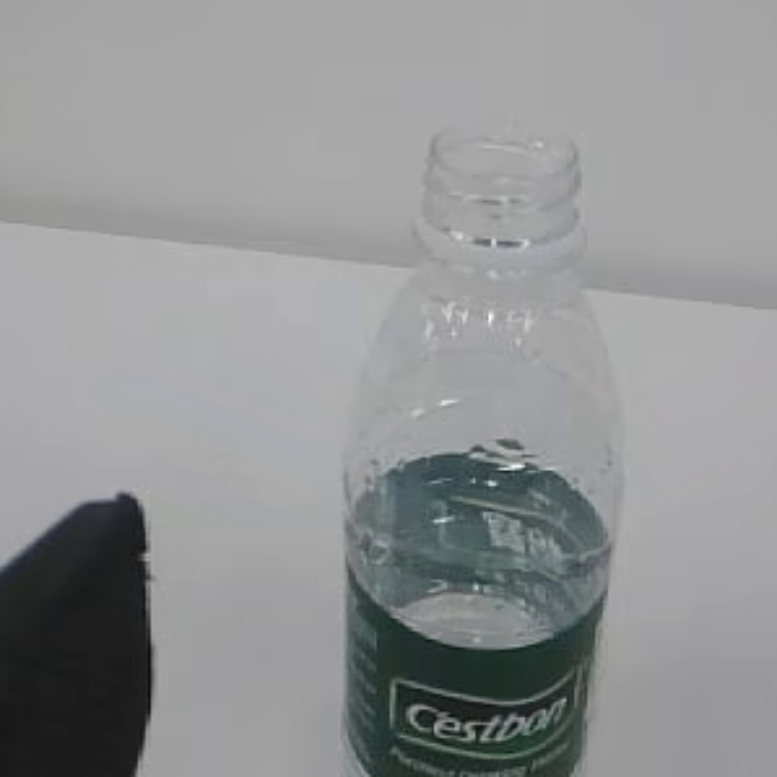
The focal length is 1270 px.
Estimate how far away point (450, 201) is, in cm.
23.0
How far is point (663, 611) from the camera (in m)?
0.373
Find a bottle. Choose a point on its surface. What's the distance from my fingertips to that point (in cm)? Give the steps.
Where the fingertips would meet: pixel (477, 540), depth: about 12.1 cm
Bottle: pixel (487, 424), depth: about 24.4 cm
Ahead = object depth - fingertip depth = 24.4 - 12.1 = 12.3 cm
Right of the fingertips: about 0.1 cm
Down from the fingertips: about 0.4 cm
Distance = sqrt(ahead^2 + right^2 + down^2) = sqrt(12.3^2 + 0.1^2 + 0.4^2) = 12.3 cm
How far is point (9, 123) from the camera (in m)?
0.553
